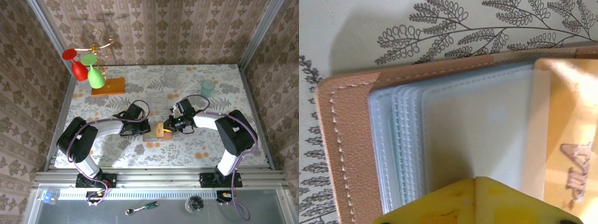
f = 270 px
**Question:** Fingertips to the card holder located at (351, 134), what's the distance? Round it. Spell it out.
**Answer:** five centimetres

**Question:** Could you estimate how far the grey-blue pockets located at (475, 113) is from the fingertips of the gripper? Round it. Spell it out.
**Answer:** three centimetres

